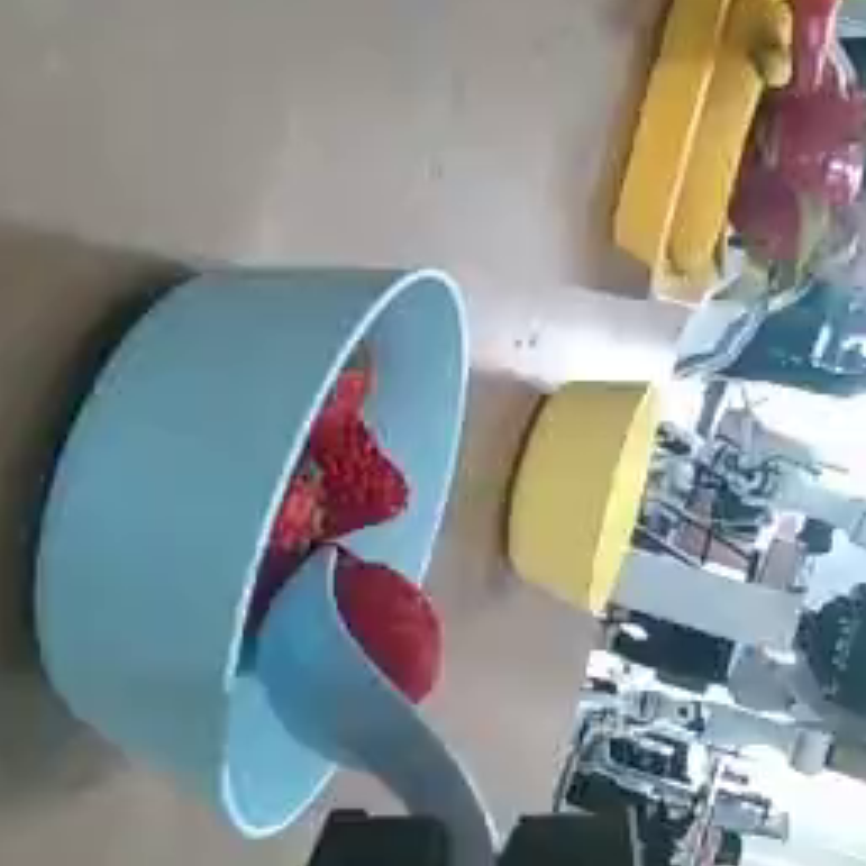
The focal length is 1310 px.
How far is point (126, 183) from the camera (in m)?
0.237
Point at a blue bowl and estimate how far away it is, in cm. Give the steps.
Position in the image: (190, 429)
Endpoints: (131, 754), (353, 270)
Apparent span = sqrt((353 - 131)^2 + (754 - 270)^2) = 532 px
Physical span: about 9.6 cm
Depth = focal length * physical span / apparent span = 1310 * 9.6 / 532 = 23.6 cm
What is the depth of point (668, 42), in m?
0.642
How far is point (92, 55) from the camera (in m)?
0.217
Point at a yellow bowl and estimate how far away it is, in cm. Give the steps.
Position in the image: (588, 456)
Endpoints: (550, 589), (607, 381)
Apparent span = sqrt((607 - 550)^2 + (589 - 381)^2) = 216 px
Physical span: about 10.1 cm
Depth = focal length * physical span / apparent span = 1310 * 10.1 / 216 = 61.3 cm
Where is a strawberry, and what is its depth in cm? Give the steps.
Position in the image: (362, 483)
Endpoints: (347, 416), (366, 525)
Apparent span = sqrt((366 - 347)^2 + (525 - 416)^2) = 111 px
Physical span: about 2.5 cm
Depth = focal length * physical span / apparent span = 1310 * 2.5 / 111 = 29.5 cm
